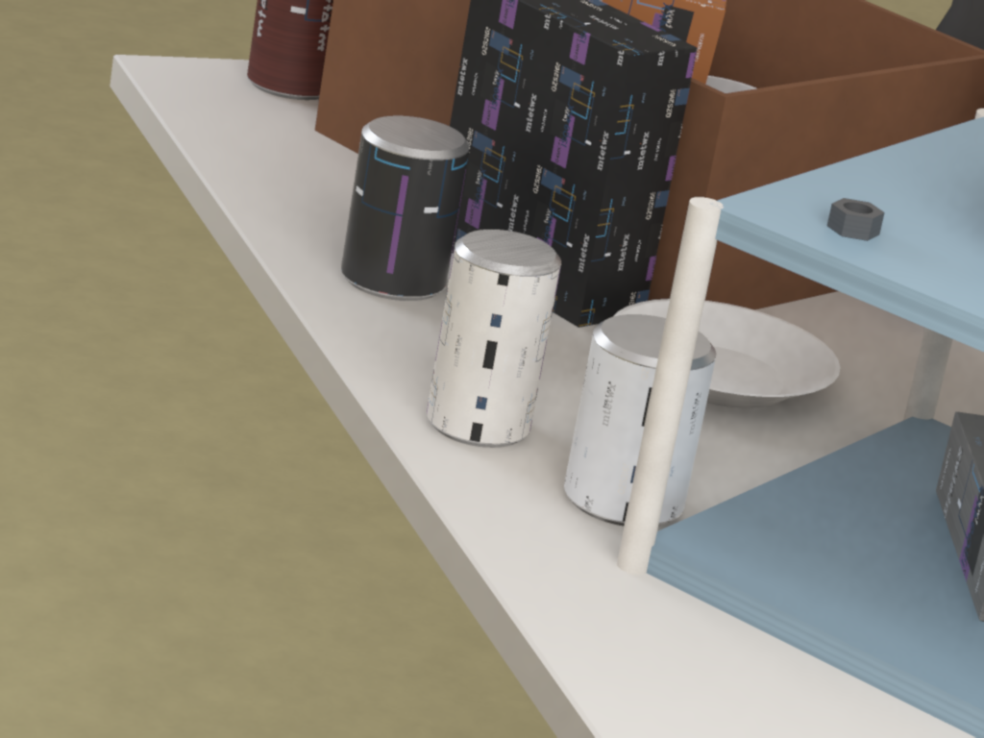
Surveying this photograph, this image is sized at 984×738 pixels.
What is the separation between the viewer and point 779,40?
2.381 metres

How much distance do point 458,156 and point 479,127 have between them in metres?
0.089

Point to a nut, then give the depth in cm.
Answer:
(855,219), 164.5 cm

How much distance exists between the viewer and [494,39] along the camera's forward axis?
209.3cm

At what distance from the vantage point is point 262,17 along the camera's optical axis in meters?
2.399

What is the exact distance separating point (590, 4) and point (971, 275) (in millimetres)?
536

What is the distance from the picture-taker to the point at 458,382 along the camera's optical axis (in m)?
1.852

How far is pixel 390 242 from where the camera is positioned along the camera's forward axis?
6.703 feet

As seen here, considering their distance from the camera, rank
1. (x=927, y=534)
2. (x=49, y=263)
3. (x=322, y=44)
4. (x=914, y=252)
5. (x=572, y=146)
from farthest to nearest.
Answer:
(x=49, y=263), (x=322, y=44), (x=572, y=146), (x=927, y=534), (x=914, y=252)

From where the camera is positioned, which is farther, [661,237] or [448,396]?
[661,237]

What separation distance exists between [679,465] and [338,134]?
25.11 inches

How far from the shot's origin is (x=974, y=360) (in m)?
2.136

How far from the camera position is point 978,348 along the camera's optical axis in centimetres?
157.5

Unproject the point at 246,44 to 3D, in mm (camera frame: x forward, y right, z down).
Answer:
(5557, -452, -597)

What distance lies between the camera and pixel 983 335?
157.2 centimetres

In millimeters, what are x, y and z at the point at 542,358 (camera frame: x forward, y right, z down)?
(1865, 31, -6)

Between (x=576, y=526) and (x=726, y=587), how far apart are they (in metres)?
0.117

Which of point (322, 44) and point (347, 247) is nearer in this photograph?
point (347, 247)
